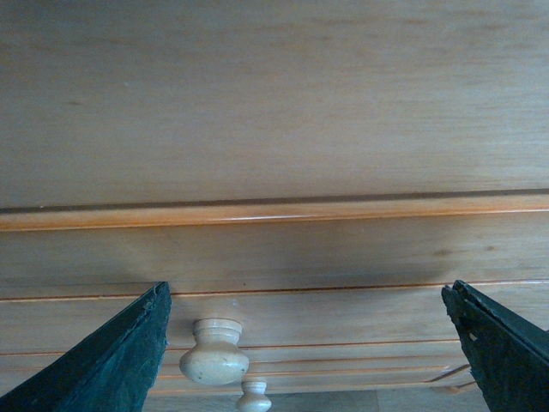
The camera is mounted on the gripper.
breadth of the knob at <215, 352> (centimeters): 1.9
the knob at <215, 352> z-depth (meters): 0.114
